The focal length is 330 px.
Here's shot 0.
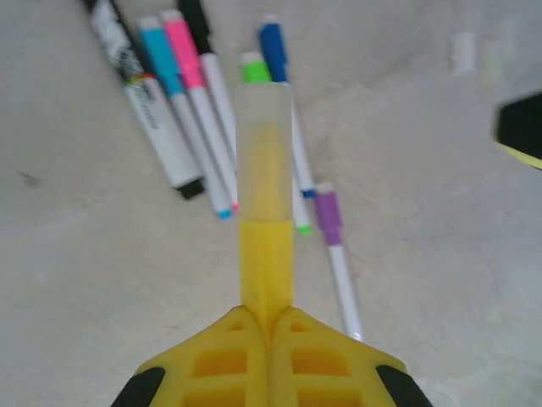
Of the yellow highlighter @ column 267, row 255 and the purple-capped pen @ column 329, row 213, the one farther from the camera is the purple-capped pen.
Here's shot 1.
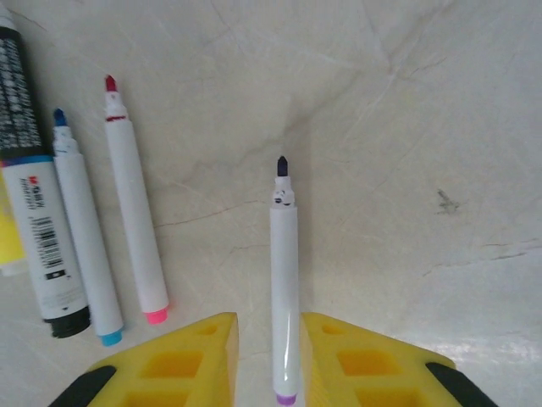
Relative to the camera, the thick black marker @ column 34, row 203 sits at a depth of 11 cm.
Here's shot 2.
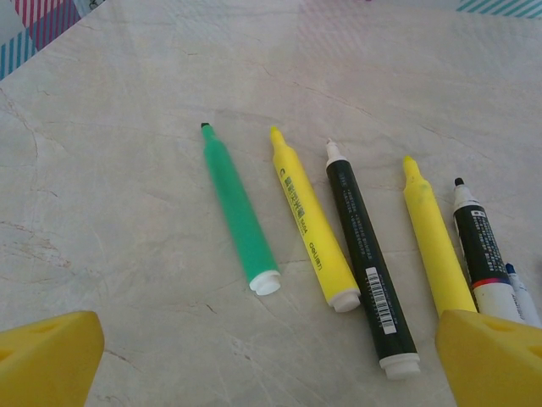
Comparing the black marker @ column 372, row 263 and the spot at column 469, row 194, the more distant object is the spot at column 469, row 194.
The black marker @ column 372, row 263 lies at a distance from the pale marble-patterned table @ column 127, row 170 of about 15 cm.
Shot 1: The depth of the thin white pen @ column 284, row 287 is 12 cm.
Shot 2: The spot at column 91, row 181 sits 20 cm from the camera.
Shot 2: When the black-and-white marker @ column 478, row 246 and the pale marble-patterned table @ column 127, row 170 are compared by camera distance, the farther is the pale marble-patterned table.
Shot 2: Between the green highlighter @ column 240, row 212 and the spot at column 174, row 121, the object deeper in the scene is the spot at column 174, row 121.
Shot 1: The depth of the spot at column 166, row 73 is 11 cm.
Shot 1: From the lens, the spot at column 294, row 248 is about 11 cm away.
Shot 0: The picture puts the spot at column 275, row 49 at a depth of 20 cm.
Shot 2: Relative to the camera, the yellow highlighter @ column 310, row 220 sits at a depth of 17 cm.
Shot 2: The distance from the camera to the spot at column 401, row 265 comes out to 17 cm.
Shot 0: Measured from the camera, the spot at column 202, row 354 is 7 cm away.
